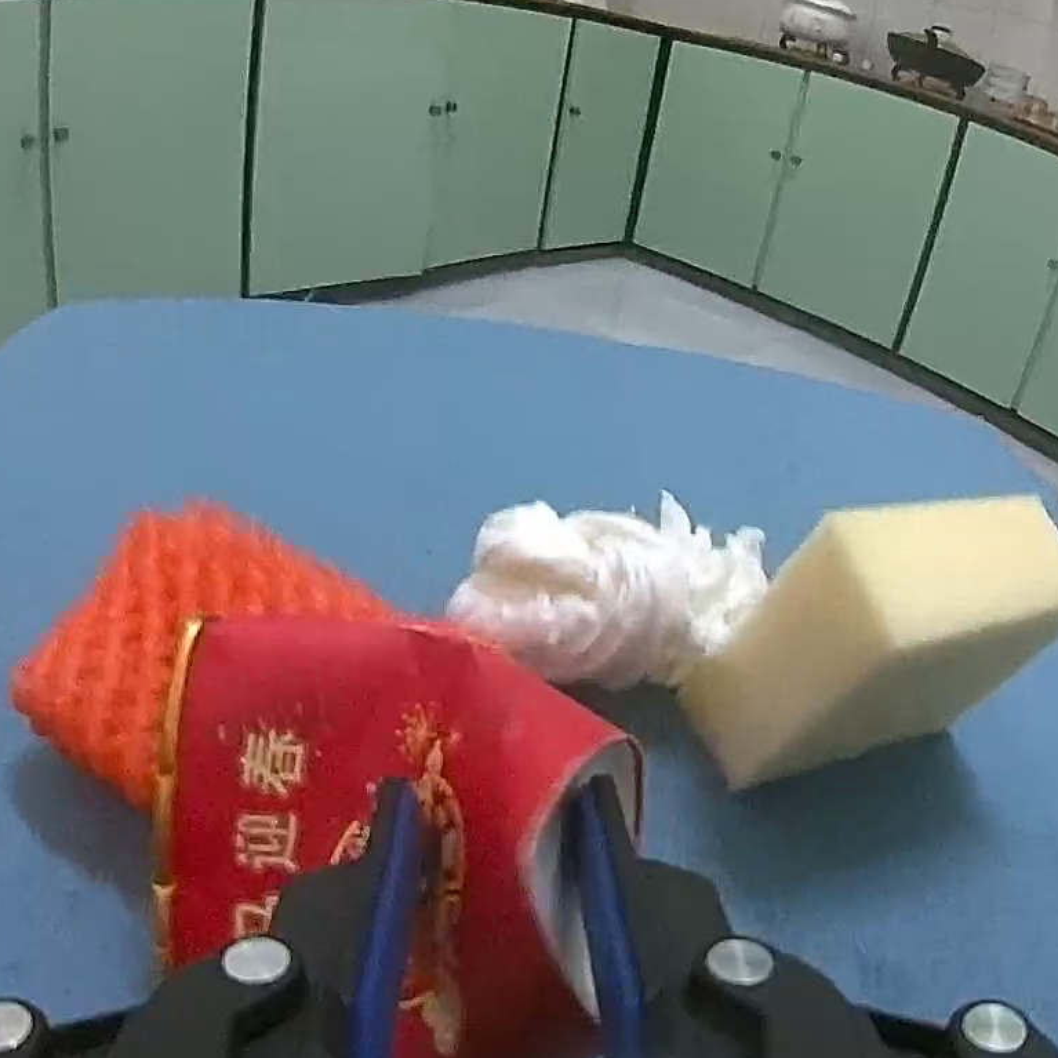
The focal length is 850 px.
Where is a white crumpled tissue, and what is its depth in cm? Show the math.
Position in the image: (604, 593)
Endpoints: (603, 510), (613, 689)
Span in pixels = √((613 - 603)² + (689 - 510)²) = 179 px
Actual span ≈ 4.8 cm
Distance = focal length · actual span / span in pixels = 850 · 4.8 / 179 = 22.8 cm
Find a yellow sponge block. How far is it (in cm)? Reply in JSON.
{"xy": [880, 635], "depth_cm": 16.0}
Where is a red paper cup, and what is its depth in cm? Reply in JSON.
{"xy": [342, 784], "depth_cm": 12.9}
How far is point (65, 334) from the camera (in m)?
0.394
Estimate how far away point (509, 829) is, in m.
0.106
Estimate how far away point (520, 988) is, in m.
0.100
